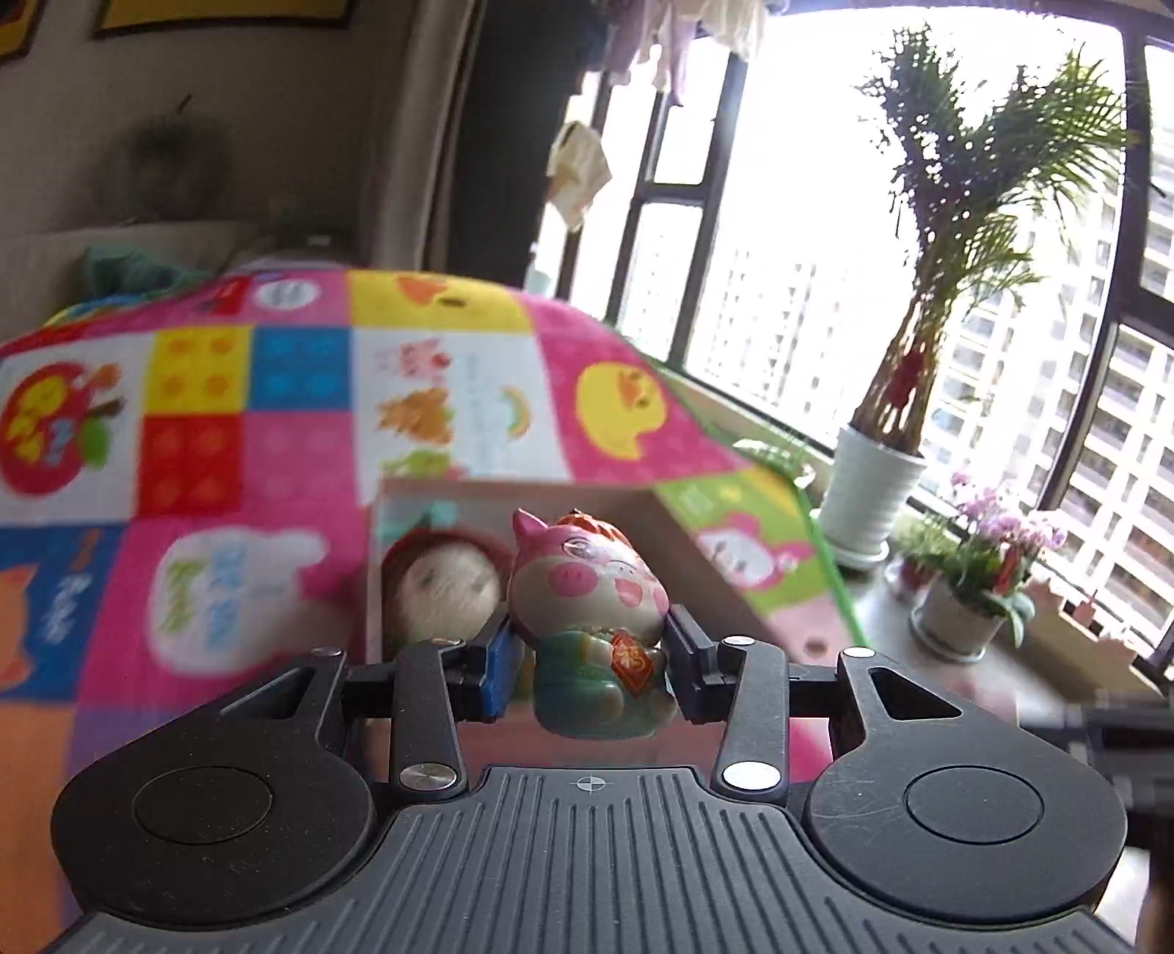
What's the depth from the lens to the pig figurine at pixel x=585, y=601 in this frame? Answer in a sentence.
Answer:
From the viewpoint of this photo, the pig figurine at pixel x=585, y=601 is 12.3 cm away.
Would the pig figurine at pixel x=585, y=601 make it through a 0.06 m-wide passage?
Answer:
yes
